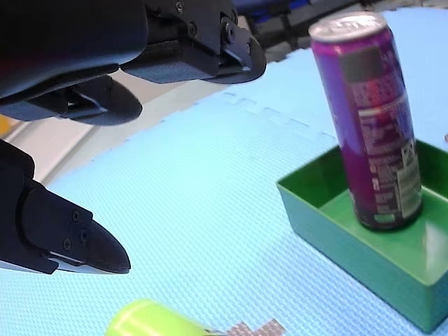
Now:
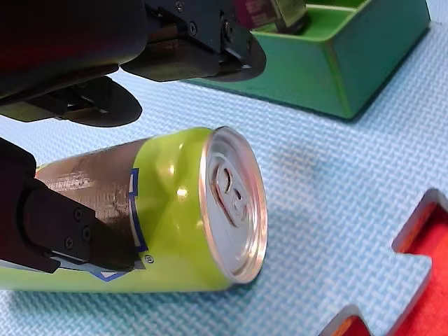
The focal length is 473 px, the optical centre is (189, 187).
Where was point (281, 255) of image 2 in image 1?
out of view
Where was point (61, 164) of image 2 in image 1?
out of view
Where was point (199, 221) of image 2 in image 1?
out of view
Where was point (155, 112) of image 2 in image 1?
[277, 268]
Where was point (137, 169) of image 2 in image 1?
out of view
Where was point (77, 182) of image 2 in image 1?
out of view
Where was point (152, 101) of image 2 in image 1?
[276, 255]
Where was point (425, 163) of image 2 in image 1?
out of view
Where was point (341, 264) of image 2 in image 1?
out of view
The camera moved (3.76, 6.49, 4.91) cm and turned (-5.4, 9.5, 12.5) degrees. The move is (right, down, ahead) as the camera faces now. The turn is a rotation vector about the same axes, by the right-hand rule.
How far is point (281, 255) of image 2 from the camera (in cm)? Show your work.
Match in image 1: out of view, so can't triangulate
Depth by eye ≈ 17.6 cm
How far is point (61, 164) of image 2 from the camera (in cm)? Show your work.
Match in image 1: out of view, so can't triangulate
Depth by eye ≈ 16.7 cm
